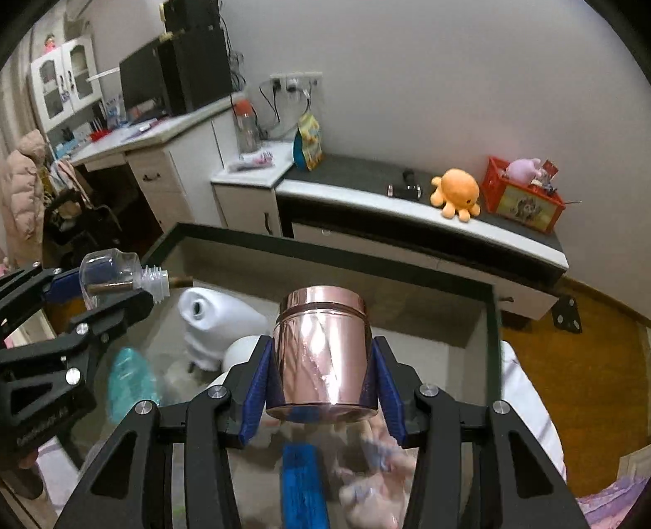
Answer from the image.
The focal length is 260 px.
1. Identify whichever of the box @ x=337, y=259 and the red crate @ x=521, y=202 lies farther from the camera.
the red crate
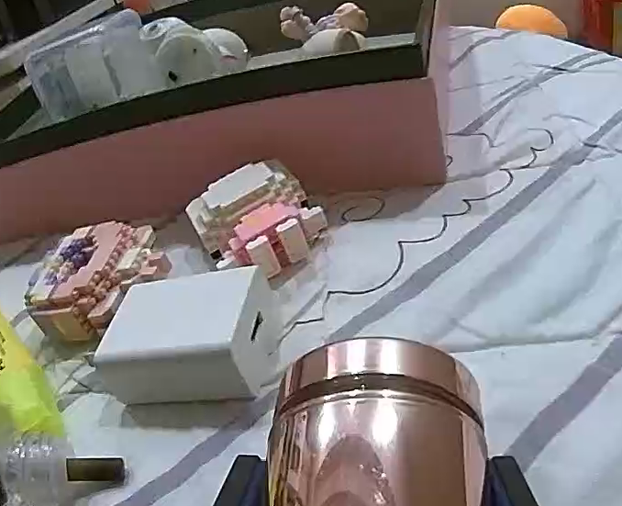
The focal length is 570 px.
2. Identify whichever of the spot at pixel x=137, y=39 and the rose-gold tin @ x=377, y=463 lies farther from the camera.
the spot at pixel x=137, y=39
